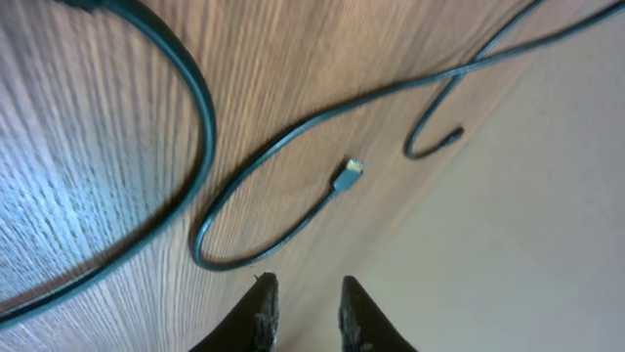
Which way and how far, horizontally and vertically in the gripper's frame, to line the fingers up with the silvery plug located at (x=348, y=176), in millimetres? right 24 millimetres, then down 24 millimetres
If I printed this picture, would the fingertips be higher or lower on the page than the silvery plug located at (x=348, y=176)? lower
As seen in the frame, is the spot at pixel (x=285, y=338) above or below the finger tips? below
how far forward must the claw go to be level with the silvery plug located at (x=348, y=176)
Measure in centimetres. about 12.6 centimetres
